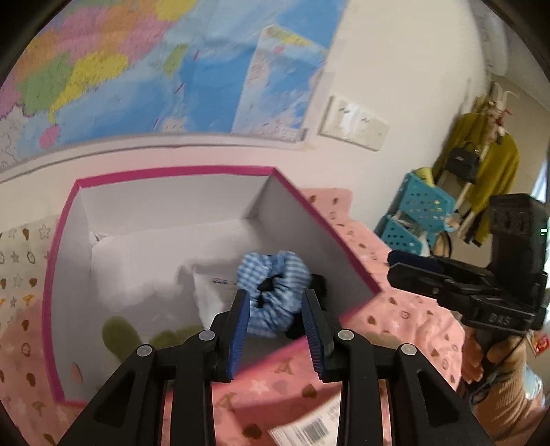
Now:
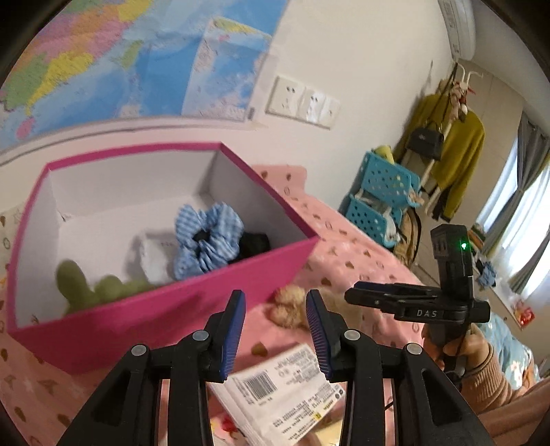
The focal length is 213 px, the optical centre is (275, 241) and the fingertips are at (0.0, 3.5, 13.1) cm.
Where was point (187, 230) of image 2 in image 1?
[251, 281]
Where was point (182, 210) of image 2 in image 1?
[246, 259]
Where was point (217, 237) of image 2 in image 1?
[283, 289]
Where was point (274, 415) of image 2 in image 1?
out of view
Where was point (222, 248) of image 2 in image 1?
[288, 302]
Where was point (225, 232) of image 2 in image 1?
[291, 284]
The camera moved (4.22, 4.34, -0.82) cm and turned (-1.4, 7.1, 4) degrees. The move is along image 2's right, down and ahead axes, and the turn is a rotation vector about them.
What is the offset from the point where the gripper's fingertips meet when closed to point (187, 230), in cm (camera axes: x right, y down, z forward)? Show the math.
In image 1: (251, 281)
Lens distortion: small
Without the rotation = (251, 281) rotated by (1.4, -7.1, -4) degrees = (227, 279)
Disparity in y = 279 - 230 = 49 px
Pixels from centre = 279 - 241 = 38 px
Depth = (focal length * move down - pixels from centre * move ahead) / disparity = (213 * 4.34 - 38 * (-0.82)) / 49 = (924.42 - (-31.16)) / 49 = 955.58 / 49 = 19.5 cm
Right of the camera ~ -8.6 cm
Down from the camera ~ -1.1 cm
Offset = (right, down, depth) - fingertips = (-8.6, -1.1, 19.5) - (0.0, 3.5, 13.1) = (-8.6, -4.6, 6.4) cm
Between the fingers? no
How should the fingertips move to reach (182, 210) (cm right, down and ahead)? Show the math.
In image 1: (246, 259)
Lens distortion: small
Without the rotation = (246, 259) rotated by (1.4, -7.1, -4) degrees = (220, 257)
Disparity in y = 257 - 210 = 47 px
Pixels from centre = 257 - 241 = 16 px
Depth = (focal length * move down - pixels from centre * move ahead) / disparity = (213 * 4.34 - 16 * (-0.82)) / 47 = (924.42 - (-13.12)) / 47 = 937.54 / 47 = 19.9 cm
Right of the camera ~ -9.4 cm
Down from the camera ~ -3.2 cm
Offset = (right, down, depth) - fingertips = (-9.4, -3.2, 19.9) - (0.0, 3.5, 13.1) = (-9.4, -6.7, 6.8) cm
Between the fingers? no
